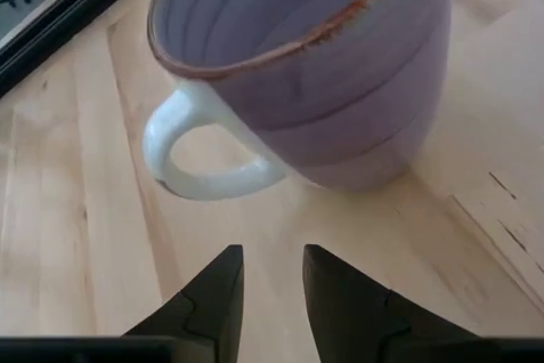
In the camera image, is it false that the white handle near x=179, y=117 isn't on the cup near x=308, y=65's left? Yes.
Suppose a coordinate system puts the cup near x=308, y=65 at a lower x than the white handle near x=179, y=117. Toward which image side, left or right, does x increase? Left.
